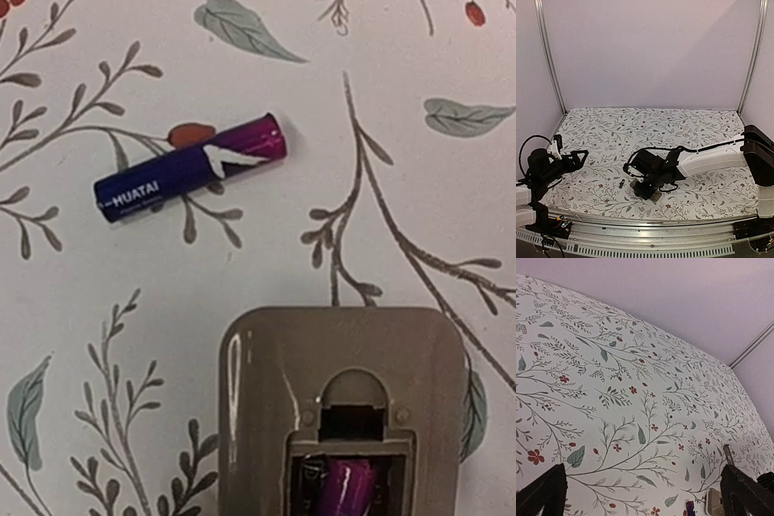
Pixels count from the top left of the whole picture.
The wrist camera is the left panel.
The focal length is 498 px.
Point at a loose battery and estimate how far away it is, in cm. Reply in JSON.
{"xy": [190, 168], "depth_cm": 10.3}
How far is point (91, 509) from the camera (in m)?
0.110
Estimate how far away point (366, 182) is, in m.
0.109
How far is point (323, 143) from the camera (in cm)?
11.0
